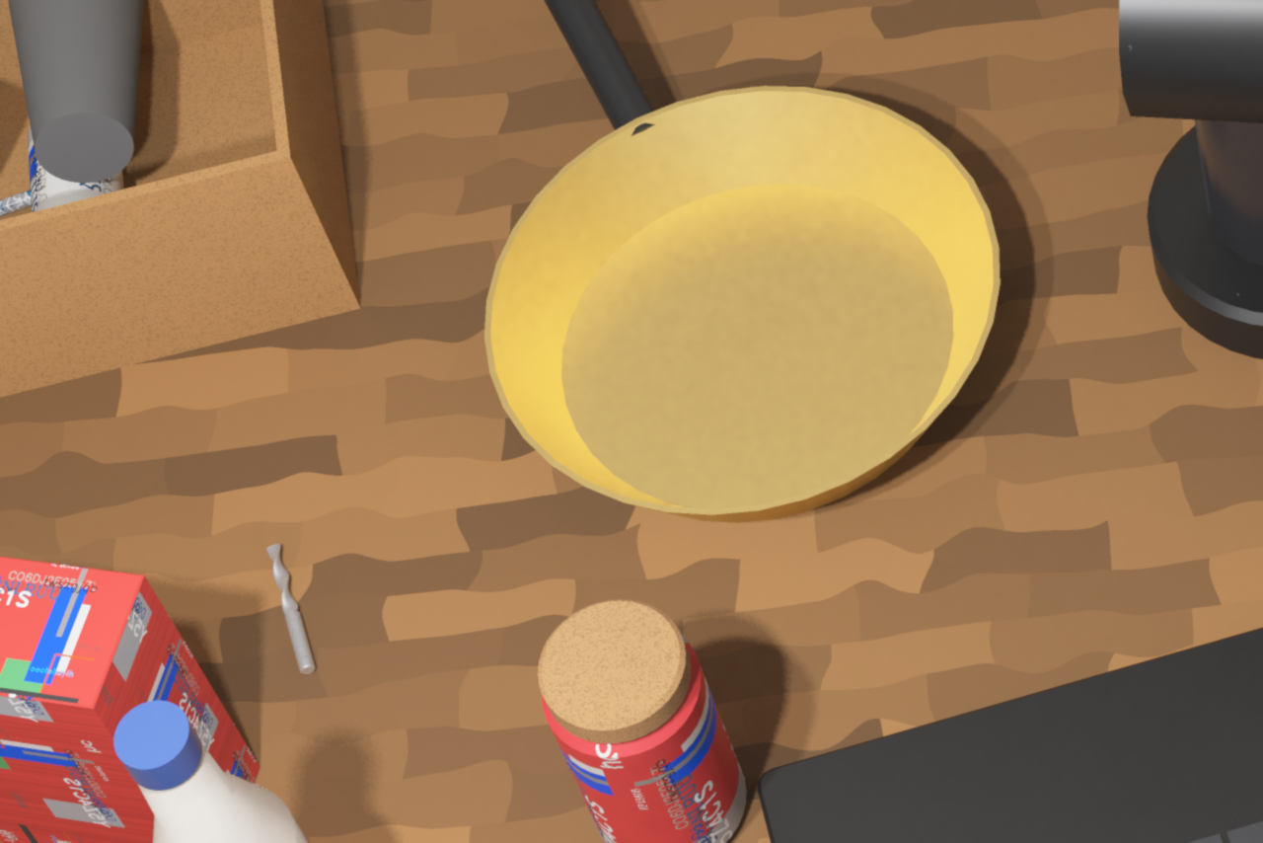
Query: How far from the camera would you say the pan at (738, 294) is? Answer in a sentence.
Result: From the lens, the pan at (738, 294) is about 5.9 ft away.
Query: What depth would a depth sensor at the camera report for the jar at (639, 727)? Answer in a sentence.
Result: The range from the camera to the jar at (639, 727) is 5.1 ft.
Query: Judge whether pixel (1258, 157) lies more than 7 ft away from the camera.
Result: No
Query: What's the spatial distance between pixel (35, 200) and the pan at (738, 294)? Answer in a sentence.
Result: A string stretched from pixel (35, 200) to the pan at (738, 294) would measure 1.2 ft.
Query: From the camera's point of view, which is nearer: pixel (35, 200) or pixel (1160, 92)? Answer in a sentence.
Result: Between pixel (35, 200) and pixel (1160, 92), the lens is nearest to pixel (1160, 92).
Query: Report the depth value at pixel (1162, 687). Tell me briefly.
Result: The depth of pixel (1162, 687) is 5.4 ft.
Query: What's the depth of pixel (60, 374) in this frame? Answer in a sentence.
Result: The distance from the camera to pixel (60, 374) comes out to 6.1 ft.
